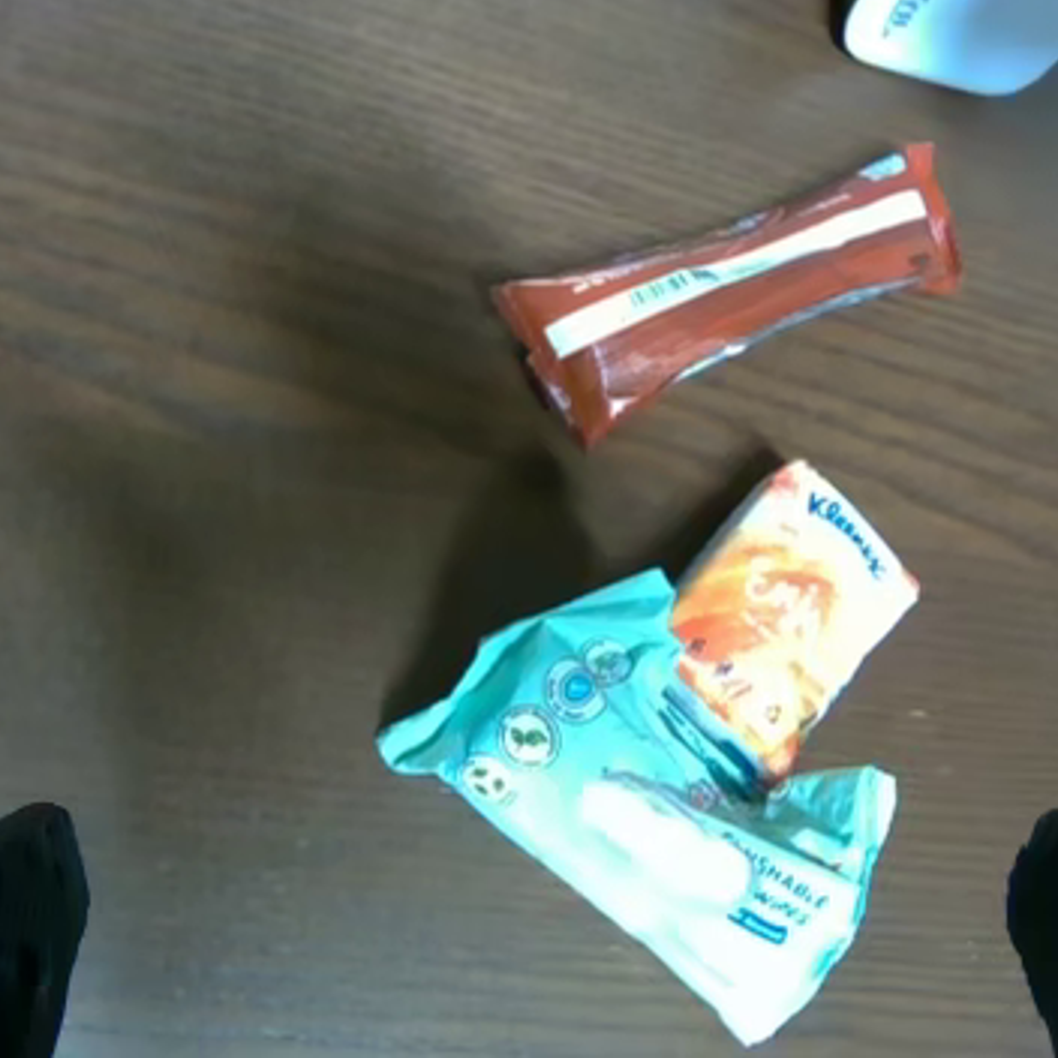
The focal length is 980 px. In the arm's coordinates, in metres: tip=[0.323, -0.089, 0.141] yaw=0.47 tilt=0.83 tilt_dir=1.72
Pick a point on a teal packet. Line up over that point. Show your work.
Teal packet: at (725, 873)
Going straight down, the gripper lands at: (329, 851)
Gap right in the picture ≈ 0.079 m
Gap up in the picture ≈ -0.003 m
Picture right, in the arm's axes = (cos(yaw), sin(yaw)) = (cos(0.47), sin(0.47)) = (0.892, 0.453)
Picture up, in the arm's axes = (-sin(yaw), cos(yaw)) = (-0.453, 0.892)
Move = gap right * picture right + gap up * picture up = 0.079 * (0.892, 0.453) + (-0.003) * (-0.453, 0.892) = (0.072, 0.033) m
New position = tip + move = (0.323, -0.089) + (0.072, 0.033) = (0.395, -0.056) m
Distance to move = sqrt(0.072^2 + 0.033^2) = 0.079 m
Already lined up (within 0.02 m)? 0.079 >= 0.02, so no
